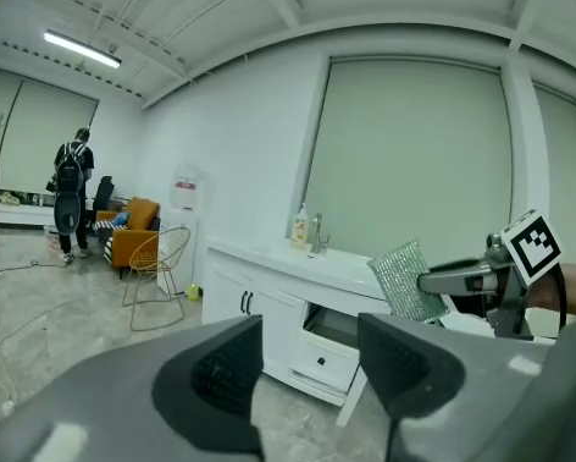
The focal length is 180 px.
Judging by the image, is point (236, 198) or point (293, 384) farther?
point (236, 198)

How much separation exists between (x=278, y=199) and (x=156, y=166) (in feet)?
7.335

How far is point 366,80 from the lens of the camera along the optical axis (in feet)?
3.638

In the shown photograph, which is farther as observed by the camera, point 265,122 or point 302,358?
point 265,122

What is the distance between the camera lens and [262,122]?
1437mm

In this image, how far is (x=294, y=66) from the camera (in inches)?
51.49

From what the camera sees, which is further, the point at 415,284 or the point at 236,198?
the point at 236,198

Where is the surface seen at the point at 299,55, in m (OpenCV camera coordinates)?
(0.064, -1.607, 1.289)

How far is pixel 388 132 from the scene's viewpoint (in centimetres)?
104.2

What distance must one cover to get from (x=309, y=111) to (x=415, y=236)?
3.806 feet

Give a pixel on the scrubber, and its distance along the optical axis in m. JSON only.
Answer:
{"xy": [408, 280], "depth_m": 0.235}

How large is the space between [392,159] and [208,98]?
219.0 centimetres

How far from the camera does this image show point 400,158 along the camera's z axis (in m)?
1.006

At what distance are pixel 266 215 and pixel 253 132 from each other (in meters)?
0.762

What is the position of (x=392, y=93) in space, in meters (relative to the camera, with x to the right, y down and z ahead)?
(0.741, -1.010, 1.015)

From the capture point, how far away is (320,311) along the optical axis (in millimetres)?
794

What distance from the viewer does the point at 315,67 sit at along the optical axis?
121.0cm

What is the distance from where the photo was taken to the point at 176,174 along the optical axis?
1624 mm
